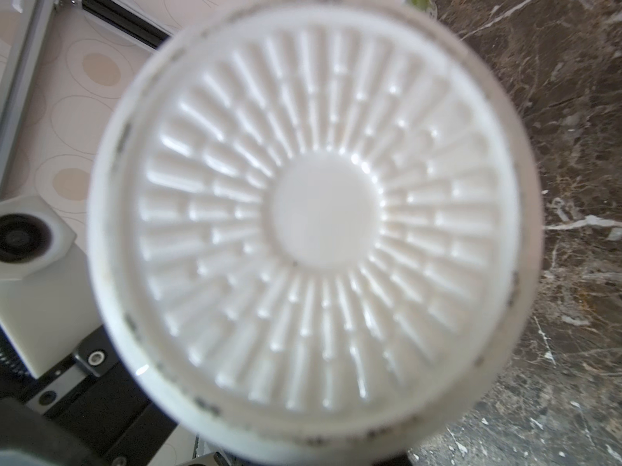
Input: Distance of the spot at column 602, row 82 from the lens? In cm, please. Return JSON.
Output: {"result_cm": 19.2}
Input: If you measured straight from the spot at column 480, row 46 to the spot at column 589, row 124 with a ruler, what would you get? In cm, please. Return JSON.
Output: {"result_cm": 14.5}
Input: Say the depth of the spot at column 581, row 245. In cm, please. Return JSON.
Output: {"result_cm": 18.8}
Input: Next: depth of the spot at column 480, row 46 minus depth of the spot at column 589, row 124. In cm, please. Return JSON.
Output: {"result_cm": 8.2}
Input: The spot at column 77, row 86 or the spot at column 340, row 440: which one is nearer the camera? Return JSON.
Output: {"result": "spot at column 340, row 440"}
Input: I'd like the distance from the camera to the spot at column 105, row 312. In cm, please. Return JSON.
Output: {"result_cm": 4.4}
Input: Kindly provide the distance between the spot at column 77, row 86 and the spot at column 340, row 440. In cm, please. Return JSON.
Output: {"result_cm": 72.8}
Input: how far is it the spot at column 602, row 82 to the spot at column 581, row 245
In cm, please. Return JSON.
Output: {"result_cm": 12.7}
